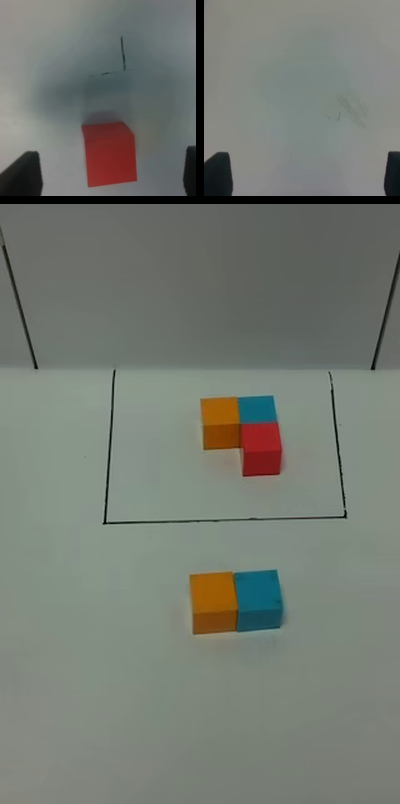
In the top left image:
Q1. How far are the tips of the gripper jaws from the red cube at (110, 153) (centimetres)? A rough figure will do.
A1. I'd put it at 8 centimetres.

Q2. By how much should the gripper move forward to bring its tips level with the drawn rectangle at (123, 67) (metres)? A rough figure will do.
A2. Something like 0.12 metres.

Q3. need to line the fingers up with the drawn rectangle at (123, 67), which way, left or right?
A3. My answer: right.

